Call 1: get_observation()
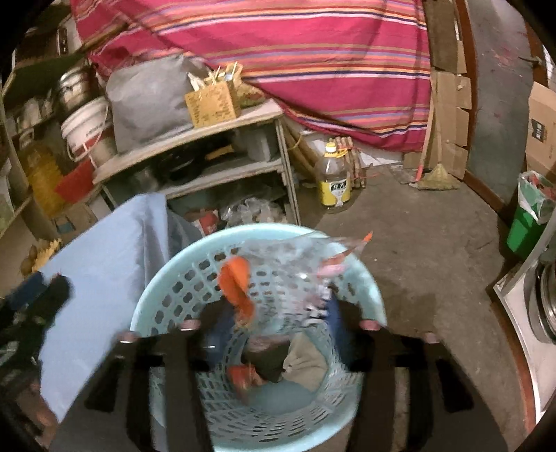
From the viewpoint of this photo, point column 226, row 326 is nine centimetres away.
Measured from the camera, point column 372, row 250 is eighty-four centimetres away.
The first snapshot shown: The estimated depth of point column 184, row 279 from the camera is twenty-five centimetres.
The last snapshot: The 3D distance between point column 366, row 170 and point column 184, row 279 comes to one hundred thirty-one centimetres.
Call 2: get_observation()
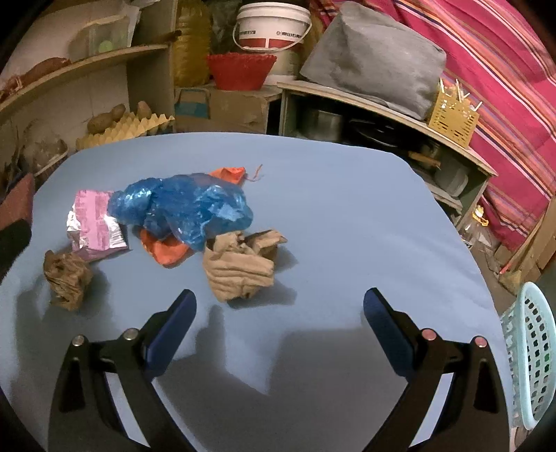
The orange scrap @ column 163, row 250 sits sixteen centimetres from the camera.
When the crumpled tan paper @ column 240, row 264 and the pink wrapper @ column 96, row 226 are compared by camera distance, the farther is the pink wrapper.
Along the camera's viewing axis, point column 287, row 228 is twenty centimetres out.
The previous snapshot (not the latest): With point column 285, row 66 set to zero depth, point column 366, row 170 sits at fifty-two centimetres.
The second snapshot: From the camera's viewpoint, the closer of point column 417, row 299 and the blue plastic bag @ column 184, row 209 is the blue plastic bag @ column 184, row 209.
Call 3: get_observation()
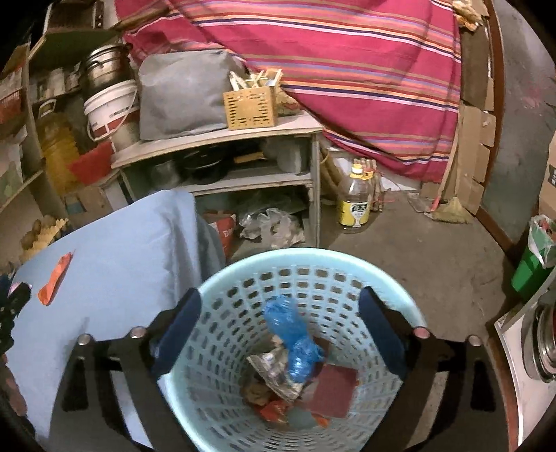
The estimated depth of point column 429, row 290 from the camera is seventy-two centimetres.
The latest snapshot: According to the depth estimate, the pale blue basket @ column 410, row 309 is eighteen centimetres from the camera.
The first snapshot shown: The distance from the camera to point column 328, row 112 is ninety-three centimetres.
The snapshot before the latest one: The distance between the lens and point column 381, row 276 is seventeen centimetres.
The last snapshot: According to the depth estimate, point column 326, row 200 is one hundred sixteen centimetres from the camera.
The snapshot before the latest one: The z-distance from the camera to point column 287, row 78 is seventy-two centimetres.
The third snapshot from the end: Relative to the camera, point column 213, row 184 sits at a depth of seventy-seven centimetres.
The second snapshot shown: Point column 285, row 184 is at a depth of twenty-five centimetres.
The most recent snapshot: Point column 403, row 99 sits eighty centimetres from the camera.
